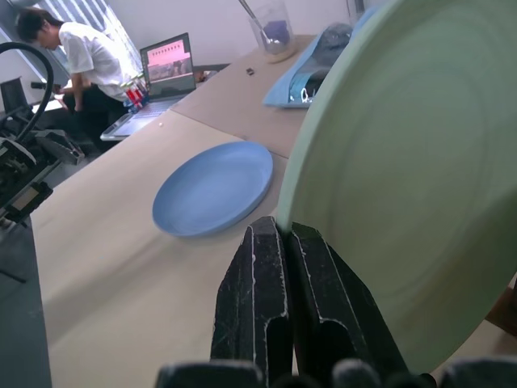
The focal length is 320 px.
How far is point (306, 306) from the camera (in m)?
0.064
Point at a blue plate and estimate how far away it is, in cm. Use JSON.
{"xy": [214, 187], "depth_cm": 47.5}
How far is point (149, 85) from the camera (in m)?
1.428
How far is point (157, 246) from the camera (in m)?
0.429
